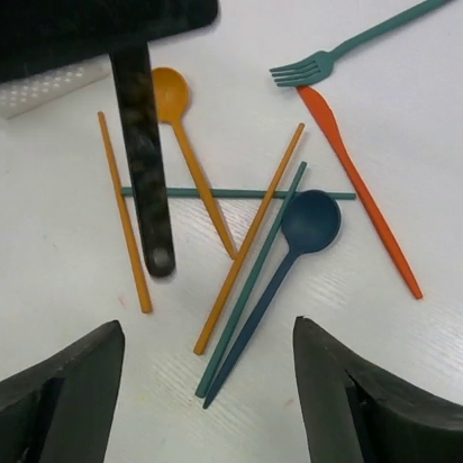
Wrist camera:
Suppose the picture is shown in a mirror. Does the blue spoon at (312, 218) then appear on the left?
Yes.
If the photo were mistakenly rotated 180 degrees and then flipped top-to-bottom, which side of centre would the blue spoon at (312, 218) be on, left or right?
Left.
